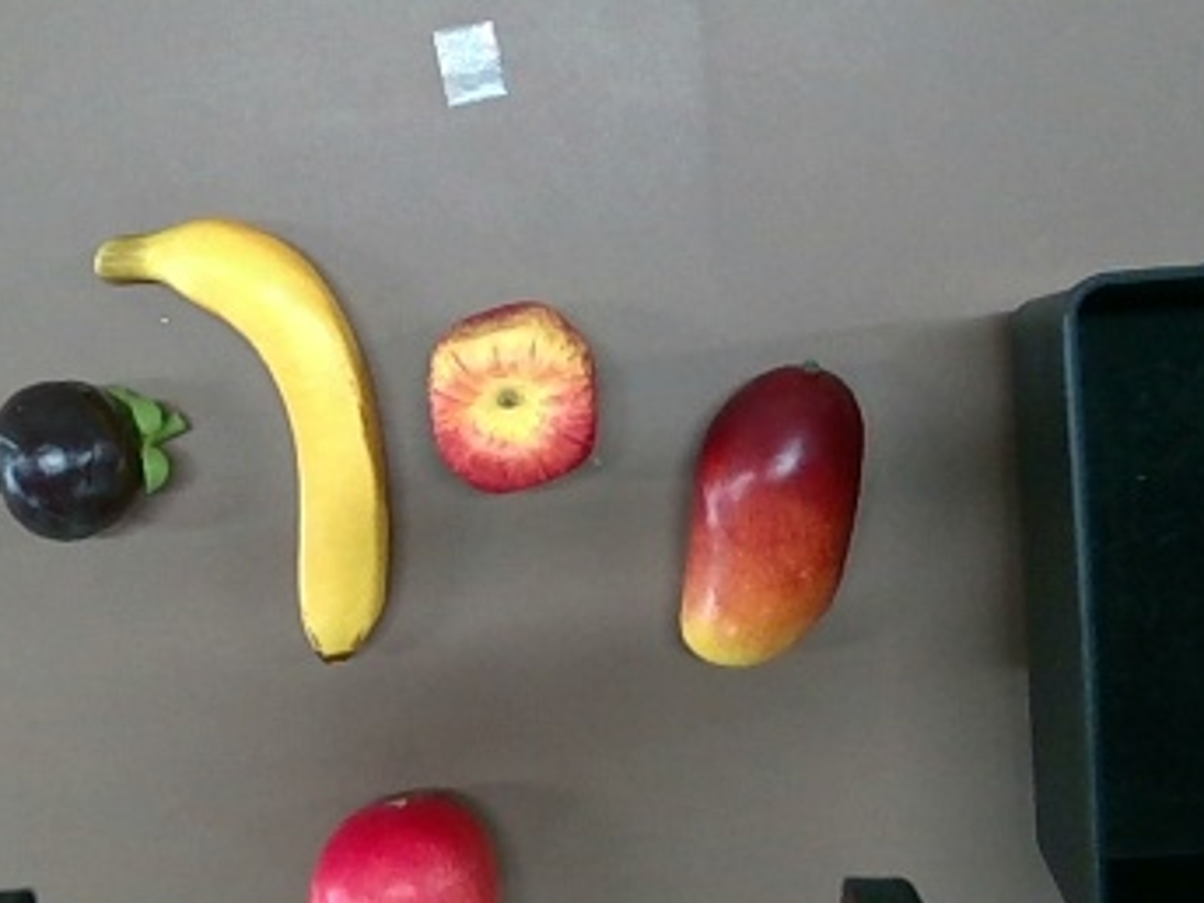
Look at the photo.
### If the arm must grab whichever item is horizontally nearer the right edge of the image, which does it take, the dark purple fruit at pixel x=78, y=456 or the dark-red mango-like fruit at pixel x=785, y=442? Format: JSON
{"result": "the dark-red mango-like fruit"}

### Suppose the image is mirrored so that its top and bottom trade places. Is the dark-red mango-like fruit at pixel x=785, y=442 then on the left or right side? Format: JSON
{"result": "right"}

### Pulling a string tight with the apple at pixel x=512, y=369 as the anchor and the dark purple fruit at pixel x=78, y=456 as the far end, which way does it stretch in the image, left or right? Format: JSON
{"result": "left"}

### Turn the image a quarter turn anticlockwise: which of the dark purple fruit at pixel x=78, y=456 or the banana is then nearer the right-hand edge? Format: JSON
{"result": "the dark purple fruit"}

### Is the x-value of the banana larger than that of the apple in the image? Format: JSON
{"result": "no"}

